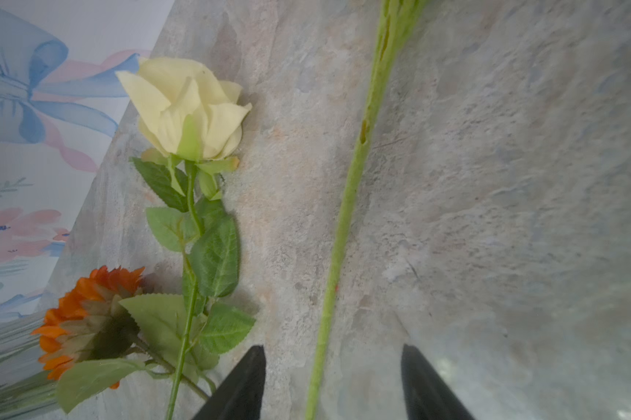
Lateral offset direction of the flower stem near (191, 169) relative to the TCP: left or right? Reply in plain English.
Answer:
The lateral correction needed for the flower stem near (191, 169) is to the left.
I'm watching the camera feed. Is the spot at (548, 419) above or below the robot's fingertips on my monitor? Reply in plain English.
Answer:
In the photo, the spot at (548, 419) is below the robot's fingertips.
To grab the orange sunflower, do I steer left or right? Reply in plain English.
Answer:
To line up with the orange sunflower, the gripper must shift left.
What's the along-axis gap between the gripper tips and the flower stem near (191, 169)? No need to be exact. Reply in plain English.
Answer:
The forward distance from the fingertips along the tool axis to the flower stem near (191, 169) is 4 inches.
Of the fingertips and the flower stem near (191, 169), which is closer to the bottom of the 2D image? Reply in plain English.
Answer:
The fingertips are closer to the bottom edge than the flower stem near (191, 169).
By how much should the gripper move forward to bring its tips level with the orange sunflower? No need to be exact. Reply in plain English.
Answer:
Along the tool axis, the orange sunflower sits beyond the tool tip by 3 inches.
